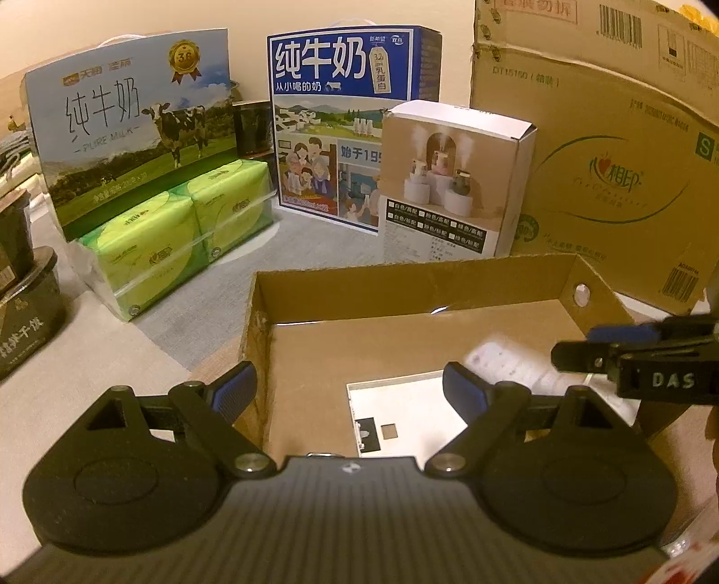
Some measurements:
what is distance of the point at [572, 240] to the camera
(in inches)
14.3
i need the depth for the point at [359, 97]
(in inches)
14.3
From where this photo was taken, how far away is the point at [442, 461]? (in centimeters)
6.0
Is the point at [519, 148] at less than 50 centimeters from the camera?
Yep
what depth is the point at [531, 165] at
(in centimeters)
34.5
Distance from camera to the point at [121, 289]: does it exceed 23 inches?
Nope
